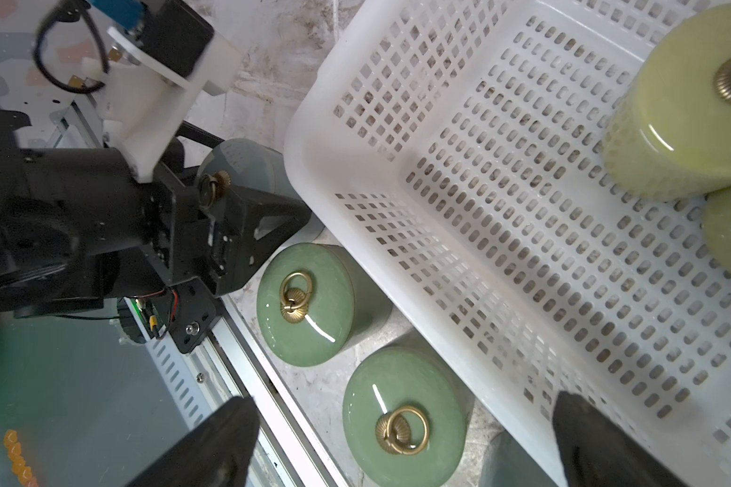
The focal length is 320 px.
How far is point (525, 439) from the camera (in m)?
0.15
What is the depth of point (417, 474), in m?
0.18
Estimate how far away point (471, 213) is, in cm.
27.0
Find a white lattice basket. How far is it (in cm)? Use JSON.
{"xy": [559, 282], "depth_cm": 24.3}
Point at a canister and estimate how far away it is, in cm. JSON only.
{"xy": [321, 302], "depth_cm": 20.7}
